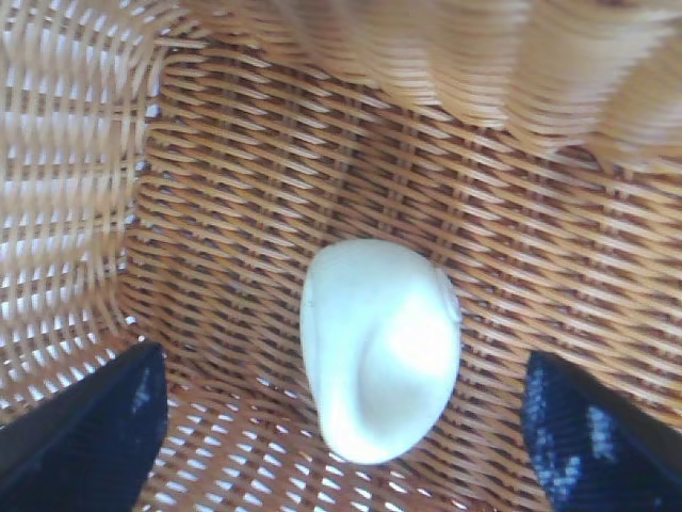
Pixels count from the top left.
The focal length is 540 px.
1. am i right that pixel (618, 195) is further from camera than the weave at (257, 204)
No
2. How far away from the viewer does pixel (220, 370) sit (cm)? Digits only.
21.1
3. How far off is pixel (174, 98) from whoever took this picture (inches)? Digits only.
7.8
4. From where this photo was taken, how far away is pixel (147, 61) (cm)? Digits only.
19.4
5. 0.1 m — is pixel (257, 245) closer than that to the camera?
No
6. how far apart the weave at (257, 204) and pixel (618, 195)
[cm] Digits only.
11.8
